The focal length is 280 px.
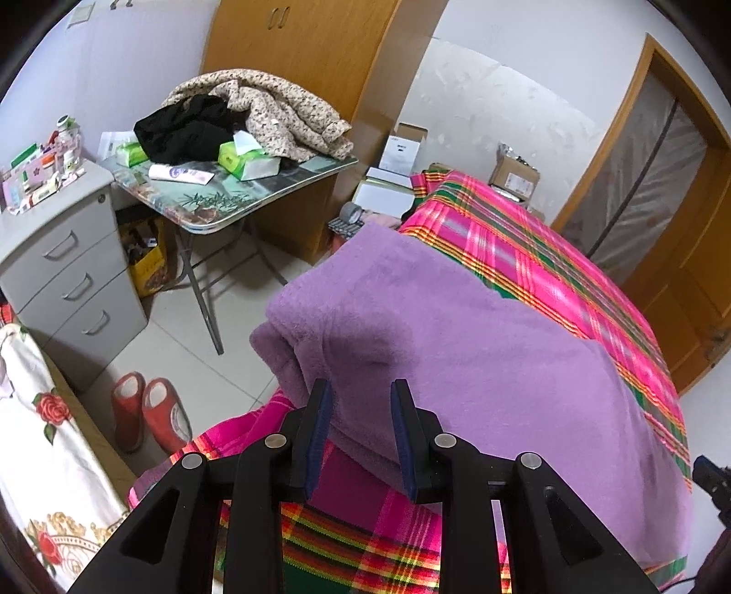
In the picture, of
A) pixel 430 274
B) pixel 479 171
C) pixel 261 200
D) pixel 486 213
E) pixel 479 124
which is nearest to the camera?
pixel 430 274

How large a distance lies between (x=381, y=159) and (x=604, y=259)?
156.4 centimetres

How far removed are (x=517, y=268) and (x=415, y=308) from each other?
0.229 meters

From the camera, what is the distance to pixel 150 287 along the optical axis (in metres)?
0.813

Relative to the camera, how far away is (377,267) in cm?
18.9

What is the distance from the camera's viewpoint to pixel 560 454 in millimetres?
143

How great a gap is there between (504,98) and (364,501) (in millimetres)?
1503

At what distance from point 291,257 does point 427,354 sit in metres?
1.184

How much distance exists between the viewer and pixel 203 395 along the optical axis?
74.6cm

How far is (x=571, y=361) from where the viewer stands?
0.667 feet

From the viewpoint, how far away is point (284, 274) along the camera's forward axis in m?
1.168

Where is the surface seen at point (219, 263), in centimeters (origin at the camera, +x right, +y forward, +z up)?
(-61.6, 108.1, 21.8)

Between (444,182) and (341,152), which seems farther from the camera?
(341,152)

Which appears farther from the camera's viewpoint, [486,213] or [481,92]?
[481,92]

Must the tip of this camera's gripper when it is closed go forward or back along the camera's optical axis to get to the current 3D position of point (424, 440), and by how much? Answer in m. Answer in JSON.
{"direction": "back", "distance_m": 0.051}

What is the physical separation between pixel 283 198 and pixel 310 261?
0.317 m

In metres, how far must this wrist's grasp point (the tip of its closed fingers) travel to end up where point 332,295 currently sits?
0.056

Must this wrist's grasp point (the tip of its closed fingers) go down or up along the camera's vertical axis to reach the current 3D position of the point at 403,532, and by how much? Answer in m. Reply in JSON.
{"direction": "down", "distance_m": 0.073}

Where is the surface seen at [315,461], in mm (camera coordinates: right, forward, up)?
(-15, 75, -44)

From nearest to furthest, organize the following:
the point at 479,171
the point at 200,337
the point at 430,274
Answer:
the point at 430,274 < the point at 200,337 < the point at 479,171

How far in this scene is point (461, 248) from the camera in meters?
0.304

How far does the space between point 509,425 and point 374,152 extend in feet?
4.265

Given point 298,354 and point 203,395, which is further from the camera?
point 203,395

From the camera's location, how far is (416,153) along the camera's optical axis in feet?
3.774

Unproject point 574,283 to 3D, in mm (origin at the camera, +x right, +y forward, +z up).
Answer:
(368, 390, 53)

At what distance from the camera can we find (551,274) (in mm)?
365

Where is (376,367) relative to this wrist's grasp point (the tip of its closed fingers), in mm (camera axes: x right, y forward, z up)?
(7, 17, 7)
